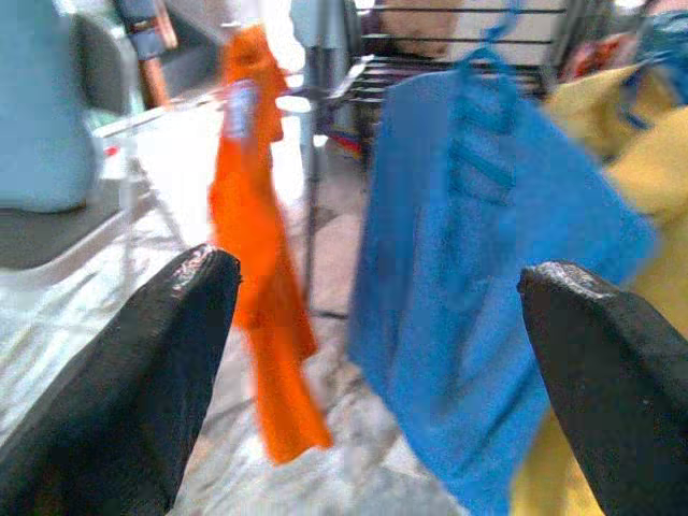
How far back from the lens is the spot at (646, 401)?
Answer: 6.2 centimeters
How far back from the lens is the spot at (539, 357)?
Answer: 9.6 centimeters
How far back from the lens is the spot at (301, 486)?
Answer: 84.5 centimeters
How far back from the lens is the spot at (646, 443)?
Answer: 6.4 centimeters
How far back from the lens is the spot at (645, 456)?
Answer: 6.4 centimeters
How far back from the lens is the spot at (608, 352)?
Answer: 6.9 centimeters
